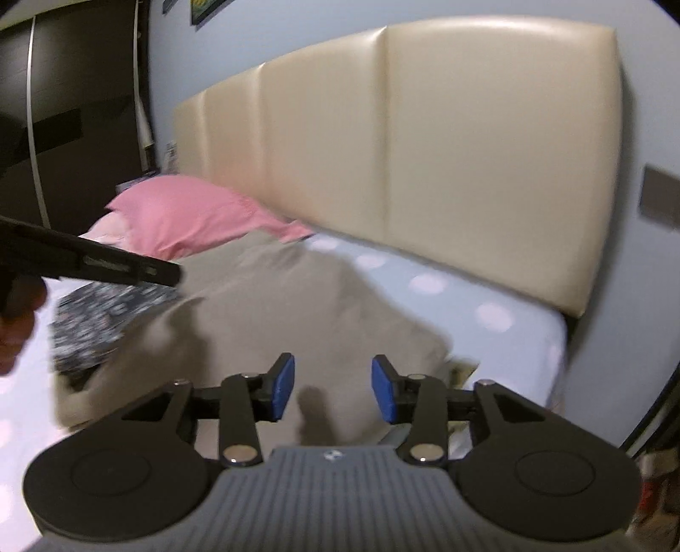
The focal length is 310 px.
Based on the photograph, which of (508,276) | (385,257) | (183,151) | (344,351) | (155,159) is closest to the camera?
(344,351)

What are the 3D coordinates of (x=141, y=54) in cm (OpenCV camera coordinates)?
(-147.1, -177.8, 158.4)

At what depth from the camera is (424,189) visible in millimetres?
545

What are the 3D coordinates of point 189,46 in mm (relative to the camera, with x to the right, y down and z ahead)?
(-753, -1258, 1169)

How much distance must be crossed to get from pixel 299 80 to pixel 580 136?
62.1 centimetres

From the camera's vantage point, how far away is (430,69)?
42.4 centimetres

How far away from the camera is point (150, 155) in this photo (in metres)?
2.008

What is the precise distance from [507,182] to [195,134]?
129.2 centimetres

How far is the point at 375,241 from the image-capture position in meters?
0.699

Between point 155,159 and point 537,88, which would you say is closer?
point 537,88

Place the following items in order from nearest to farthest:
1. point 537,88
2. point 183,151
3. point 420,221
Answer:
1. point 537,88
2. point 420,221
3. point 183,151

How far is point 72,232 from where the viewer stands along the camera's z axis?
172.3 centimetres

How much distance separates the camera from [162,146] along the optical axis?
1879 mm

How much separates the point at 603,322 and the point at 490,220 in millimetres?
373

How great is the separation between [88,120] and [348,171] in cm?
221.7

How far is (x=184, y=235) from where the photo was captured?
672mm

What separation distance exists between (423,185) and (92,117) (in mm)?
2395

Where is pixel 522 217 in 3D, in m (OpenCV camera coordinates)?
(0.294, -0.109, 0.427)

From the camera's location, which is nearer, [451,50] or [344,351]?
[344,351]

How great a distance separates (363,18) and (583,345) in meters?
0.919

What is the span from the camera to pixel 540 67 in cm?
29.6

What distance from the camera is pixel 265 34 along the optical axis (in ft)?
2.613

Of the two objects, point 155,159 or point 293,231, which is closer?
point 293,231
